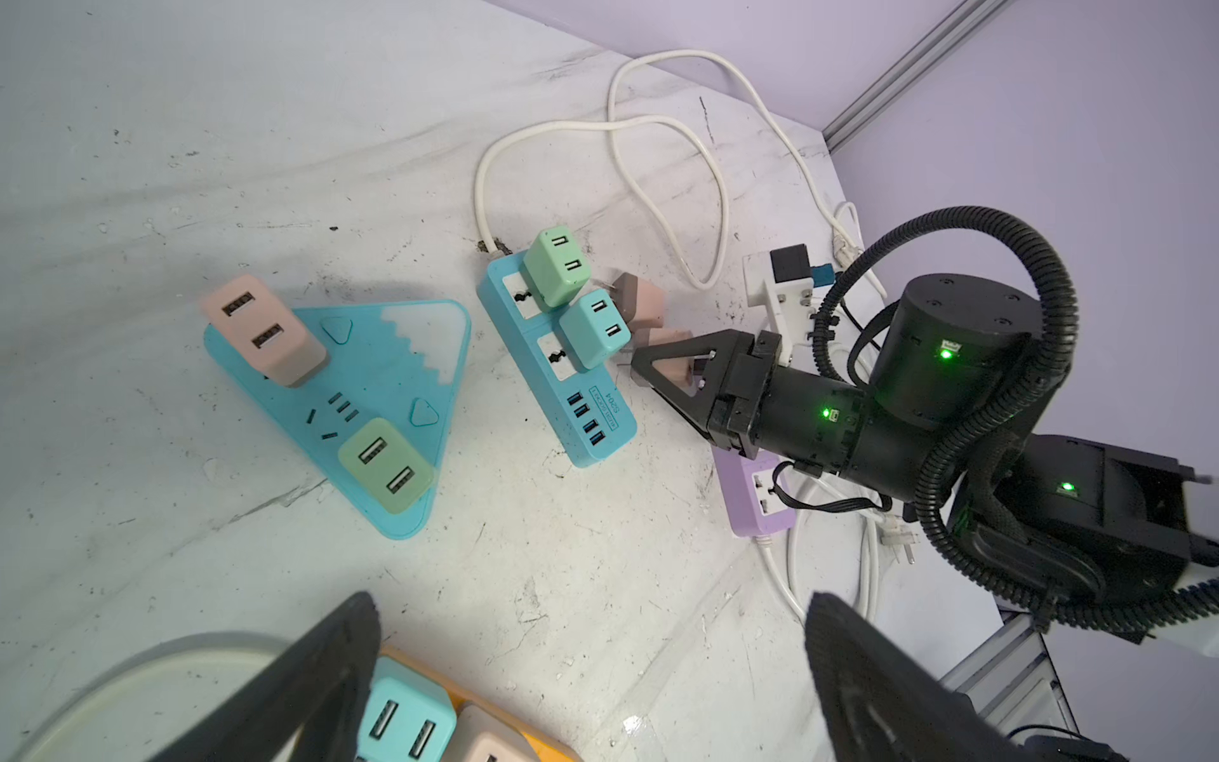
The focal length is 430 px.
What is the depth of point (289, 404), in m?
0.230
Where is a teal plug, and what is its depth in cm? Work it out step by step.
Pixel: (594, 329)
Opposite edges: (577, 301), (610, 355)
Apparent size = sqrt((610 - 577)^2 + (355 - 301)^2) = 63 px
True size: about 4.1 cm
Depth = focal length * true size / apparent size = 430 * 4.1 / 63 = 28.0 cm
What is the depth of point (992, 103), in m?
0.578
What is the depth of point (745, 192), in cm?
55.4
